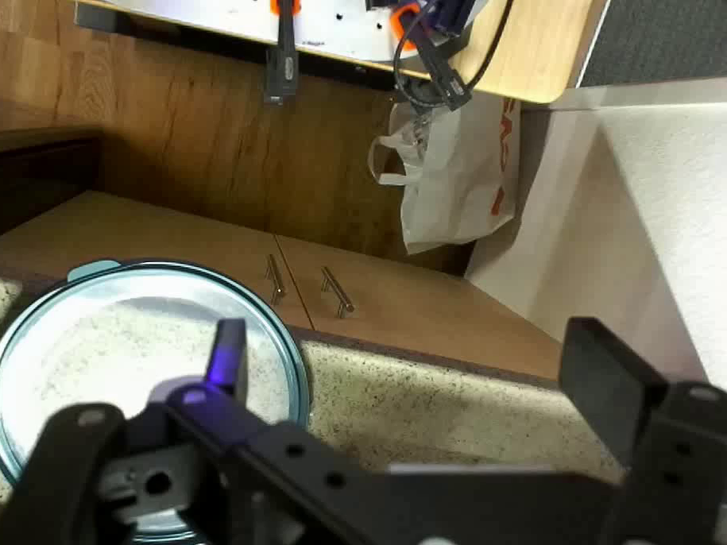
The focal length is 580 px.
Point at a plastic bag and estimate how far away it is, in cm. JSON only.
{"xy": [456, 145], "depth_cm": 108.8}
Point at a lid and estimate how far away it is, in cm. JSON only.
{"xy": [114, 334], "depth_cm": 53.9}
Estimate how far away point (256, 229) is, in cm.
136.5
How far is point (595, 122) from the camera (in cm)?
99.5
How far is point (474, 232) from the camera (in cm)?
117.4
